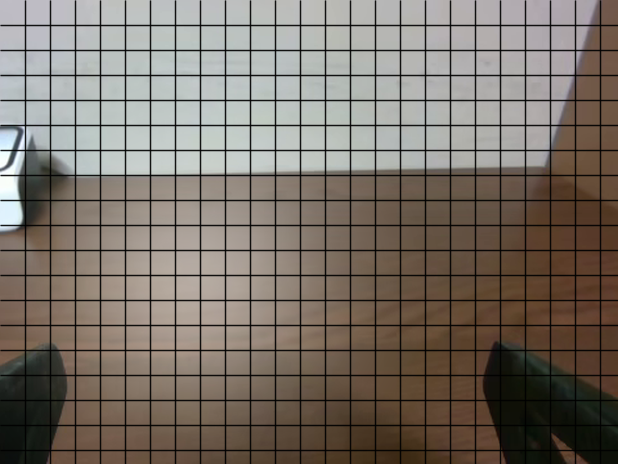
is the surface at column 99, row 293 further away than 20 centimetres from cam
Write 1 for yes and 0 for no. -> 1
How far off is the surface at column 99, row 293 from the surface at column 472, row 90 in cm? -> About 53.4 centimetres
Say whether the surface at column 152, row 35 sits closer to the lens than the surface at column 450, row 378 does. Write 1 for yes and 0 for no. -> 0
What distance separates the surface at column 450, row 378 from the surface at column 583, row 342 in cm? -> About 12.8 centimetres
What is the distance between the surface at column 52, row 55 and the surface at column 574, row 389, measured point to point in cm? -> About 57.0 centimetres
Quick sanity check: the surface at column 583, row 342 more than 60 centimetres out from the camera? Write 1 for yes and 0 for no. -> 0
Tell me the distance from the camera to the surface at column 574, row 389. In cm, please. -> About 7.5 centimetres
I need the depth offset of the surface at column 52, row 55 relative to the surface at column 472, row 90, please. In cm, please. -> About -13.1 centimetres
